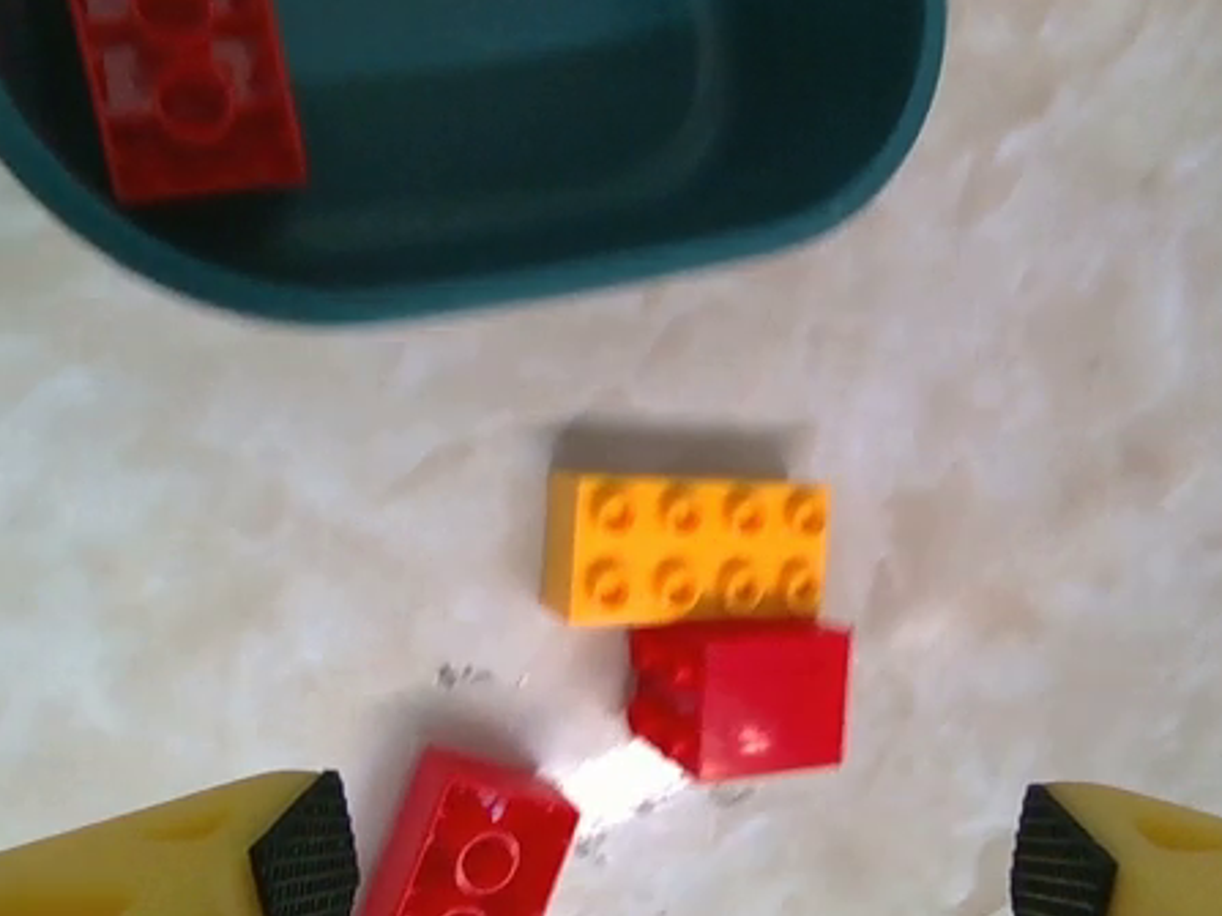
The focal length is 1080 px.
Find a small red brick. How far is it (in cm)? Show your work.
Position in the image: (744, 698)
Opposite edges: (627, 701), (846, 701)
Span in the image = 846 - 627 = 219 px
True span: about 5.0 cm
Distance = focal length * true span / span in the image = 1080 * 5.0 / 219 = 24.7 cm
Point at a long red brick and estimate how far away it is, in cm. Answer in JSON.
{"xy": [452, 914], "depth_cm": 21.6}
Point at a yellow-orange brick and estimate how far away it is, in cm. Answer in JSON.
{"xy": [684, 548], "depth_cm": 23.7}
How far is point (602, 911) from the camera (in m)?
0.256
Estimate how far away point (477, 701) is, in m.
0.239
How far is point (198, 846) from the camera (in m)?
0.075
